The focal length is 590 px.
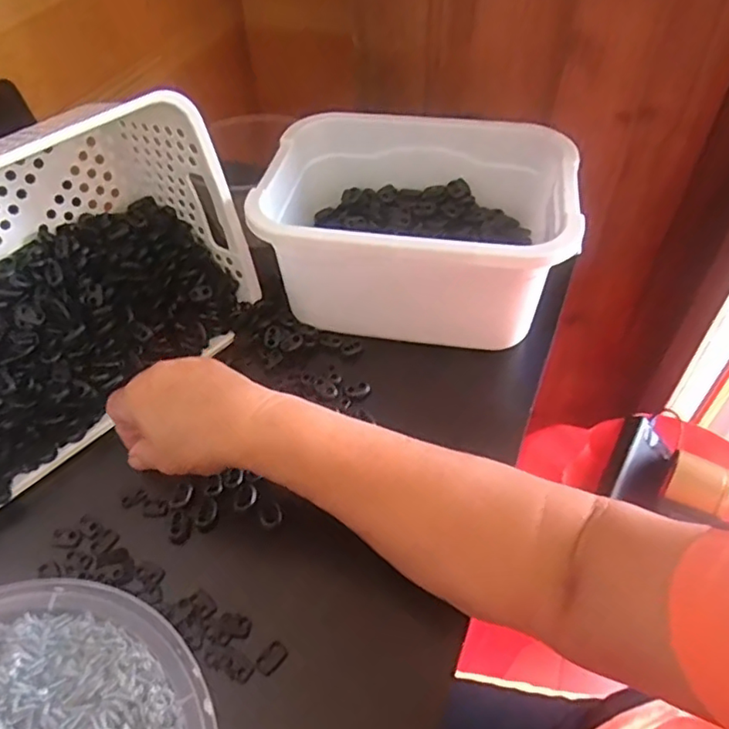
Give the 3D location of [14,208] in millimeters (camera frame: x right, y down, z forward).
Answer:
(-270, -121, 458)

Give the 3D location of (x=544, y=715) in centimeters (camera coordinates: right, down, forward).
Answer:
(14.0, 27.2, 46.0)

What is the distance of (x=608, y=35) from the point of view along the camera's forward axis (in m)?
0.578

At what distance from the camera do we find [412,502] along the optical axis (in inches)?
13.34

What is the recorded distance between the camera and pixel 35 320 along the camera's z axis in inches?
17.69

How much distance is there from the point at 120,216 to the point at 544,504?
399 mm

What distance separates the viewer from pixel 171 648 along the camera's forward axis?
34.4 centimetres

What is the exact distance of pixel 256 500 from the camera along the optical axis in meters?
0.416

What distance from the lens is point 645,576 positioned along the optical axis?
0.273 m

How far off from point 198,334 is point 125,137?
172mm

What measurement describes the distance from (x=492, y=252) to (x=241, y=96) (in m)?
0.662

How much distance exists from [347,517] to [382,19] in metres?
0.507

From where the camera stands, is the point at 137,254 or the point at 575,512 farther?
the point at 137,254

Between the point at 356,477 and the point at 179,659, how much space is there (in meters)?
0.145

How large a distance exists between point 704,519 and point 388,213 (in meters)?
0.445

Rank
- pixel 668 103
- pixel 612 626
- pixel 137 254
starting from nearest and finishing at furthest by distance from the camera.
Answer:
1. pixel 612 626
2. pixel 137 254
3. pixel 668 103

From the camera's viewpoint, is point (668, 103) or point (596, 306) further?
point (596, 306)

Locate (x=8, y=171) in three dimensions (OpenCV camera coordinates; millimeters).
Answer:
(-269, -145, 448)

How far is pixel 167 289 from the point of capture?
49.4cm

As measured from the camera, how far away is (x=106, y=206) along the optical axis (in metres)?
0.507

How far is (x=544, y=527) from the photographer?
0.326 m

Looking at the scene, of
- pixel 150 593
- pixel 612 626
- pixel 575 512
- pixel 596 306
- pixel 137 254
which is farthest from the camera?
pixel 596 306

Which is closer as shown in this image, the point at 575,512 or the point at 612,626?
the point at 612,626
